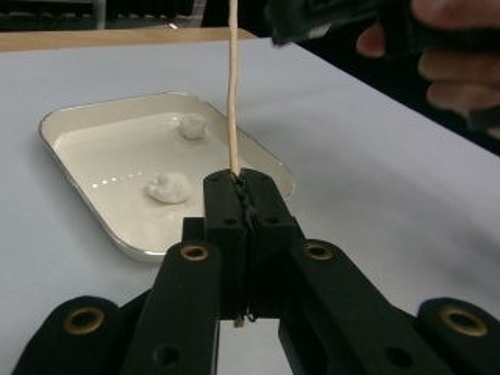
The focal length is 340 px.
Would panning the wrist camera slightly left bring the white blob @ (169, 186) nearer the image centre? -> yes
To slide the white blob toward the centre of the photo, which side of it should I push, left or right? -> left
